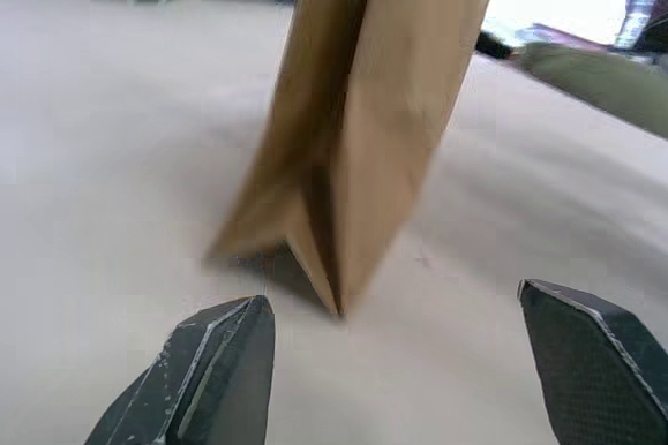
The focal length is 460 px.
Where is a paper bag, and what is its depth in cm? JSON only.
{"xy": [360, 138], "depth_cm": 17.3}
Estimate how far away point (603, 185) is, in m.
0.415
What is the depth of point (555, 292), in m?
0.086
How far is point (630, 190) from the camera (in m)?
0.420
